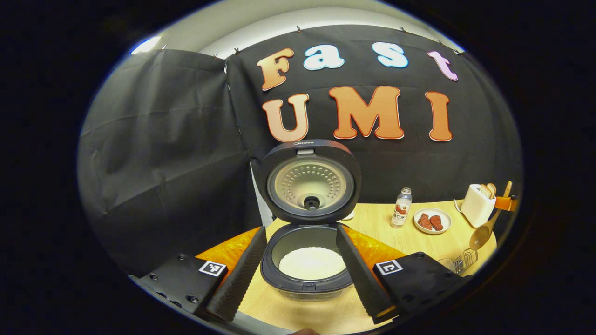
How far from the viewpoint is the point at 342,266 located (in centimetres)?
31.3

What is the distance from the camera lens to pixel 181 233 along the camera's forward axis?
1.705ft

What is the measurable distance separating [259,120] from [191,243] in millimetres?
1022

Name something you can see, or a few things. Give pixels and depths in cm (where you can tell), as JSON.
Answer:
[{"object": "small bottle", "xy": [401, 208], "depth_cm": 43.8}, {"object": "white toaster", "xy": [478, 203]}, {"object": "wire chopstick holder", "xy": [461, 261]}, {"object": "wooden spoon", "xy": [482, 235]}, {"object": "rice cooker", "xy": [311, 278]}]

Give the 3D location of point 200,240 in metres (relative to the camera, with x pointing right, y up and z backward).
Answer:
(-0.559, -0.464, -0.627)

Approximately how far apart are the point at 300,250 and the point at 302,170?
290 millimetres

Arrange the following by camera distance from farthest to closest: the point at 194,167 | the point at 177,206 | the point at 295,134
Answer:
the point at 295,134, the point at 194,167, the point at 177,206

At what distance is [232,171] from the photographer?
3.089 feet

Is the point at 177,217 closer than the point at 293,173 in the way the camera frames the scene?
No

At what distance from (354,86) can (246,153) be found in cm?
90.7

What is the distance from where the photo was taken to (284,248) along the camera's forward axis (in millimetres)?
356

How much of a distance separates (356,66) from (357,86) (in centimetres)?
13.9

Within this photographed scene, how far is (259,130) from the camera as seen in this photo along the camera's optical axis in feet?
3.395

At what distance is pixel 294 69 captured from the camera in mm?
727

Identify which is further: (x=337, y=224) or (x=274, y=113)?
(x=274, y=113)

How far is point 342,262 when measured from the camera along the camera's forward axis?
32.8cm

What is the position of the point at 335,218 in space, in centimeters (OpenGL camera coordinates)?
(10.3, -15.4, -37.9)

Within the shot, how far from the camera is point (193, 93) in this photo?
65.0 centimetres
